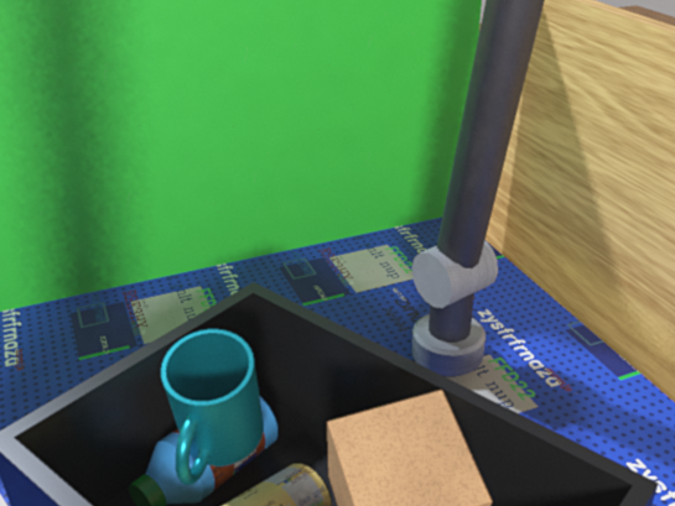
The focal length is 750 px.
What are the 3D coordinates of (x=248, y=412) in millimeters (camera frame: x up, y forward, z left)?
(-119, 555, 66)

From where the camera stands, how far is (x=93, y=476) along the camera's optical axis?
0.602 meters

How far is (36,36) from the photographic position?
742 mm

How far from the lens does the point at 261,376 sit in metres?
0.731

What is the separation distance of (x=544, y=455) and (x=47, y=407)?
1.193 ft

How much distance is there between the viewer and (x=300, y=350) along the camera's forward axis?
2.198 feet

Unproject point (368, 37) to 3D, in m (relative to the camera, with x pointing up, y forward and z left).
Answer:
(0.253, 0.878, -0.037)

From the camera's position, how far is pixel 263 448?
0.647 meters

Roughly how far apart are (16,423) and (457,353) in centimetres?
40.5

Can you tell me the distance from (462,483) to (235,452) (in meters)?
0.196

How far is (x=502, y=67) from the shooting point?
0.580 meters

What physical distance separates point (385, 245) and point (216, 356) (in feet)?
1.444

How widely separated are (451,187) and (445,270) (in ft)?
0.263

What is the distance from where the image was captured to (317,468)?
653 mm

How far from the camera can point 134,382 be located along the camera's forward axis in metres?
0.603

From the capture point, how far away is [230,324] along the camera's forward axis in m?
0.672

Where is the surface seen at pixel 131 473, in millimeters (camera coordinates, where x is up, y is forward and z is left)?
(-188, 636, 175)
